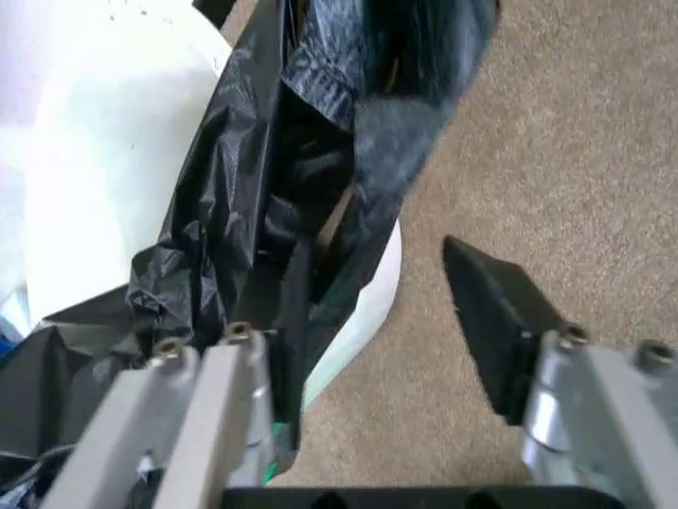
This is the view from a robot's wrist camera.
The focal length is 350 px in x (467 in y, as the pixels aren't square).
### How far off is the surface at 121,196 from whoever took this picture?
That's 0.323m.

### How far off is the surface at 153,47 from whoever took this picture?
That's 0.240m.

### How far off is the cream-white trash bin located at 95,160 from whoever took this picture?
That's 0.298m.

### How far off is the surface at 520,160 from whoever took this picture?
That's 0.345m.

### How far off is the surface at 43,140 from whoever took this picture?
That's 0.267m.

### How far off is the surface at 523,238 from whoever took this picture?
That's 0.346m.

